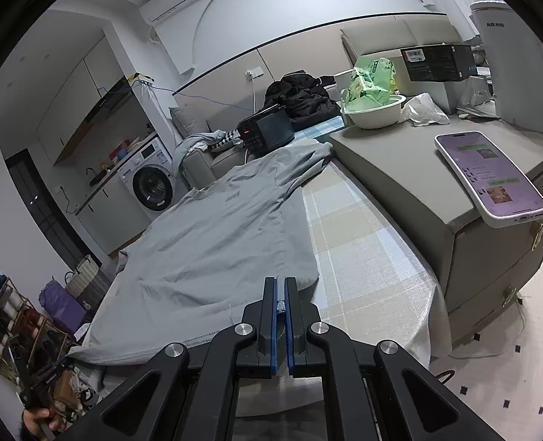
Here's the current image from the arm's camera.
Q1. What's the range from the camera to pixel x=229, y=216? Use a full sentence.
A1. Along the camera's viewing axis, pixel x=229, y=216 is 46.4 cm out.

Q2. What's the range from the camera to pixel x=351, y=145? Use a full sentence.
A2. Along the camera's viewing axis, pixel x=351, y=145 is 35.7 cm out.

Q3. What's the range from the camera to pixel x=92, y=275? Use a full sentence.
A3. Along the camera's viewing axis, pixel x=92, y=275 is 136.6 cm out.

Q4. What's the range from the camera to pixel x=308, y=259? Use a full sentence.
A4. Along the camera's viewing axis, pixel x=308, y=259 is 25.6 cm out.

Q5. What's the range from the camera to pixel x=365, y=211? Use a full sentence.
A5. Along the camera's viewing axis, pixel x=365, y=211 is 28.3 cm out.

Q6. What's the range from the camera to pixel x=375, y=321? Use a full sentence.
A6. Along the camera's viewing axis, pixel x=375, y=321 is 16.4 cm out.

Q7. how far away is pixel x=379, y=161 from the camera in this shot
Use a full sentence.
A7. The camera sees pixel x=379, y=161 at a depth of 27.1 cm.

Q8. What's the as-the-crow-flies distance from pixel x=92, y=275 to pixel x=229, y=216? Use a full sentence.
A8. The distance of pixel x=92, y=275 from pixel x=229, y=216 is about 170.8 cm.

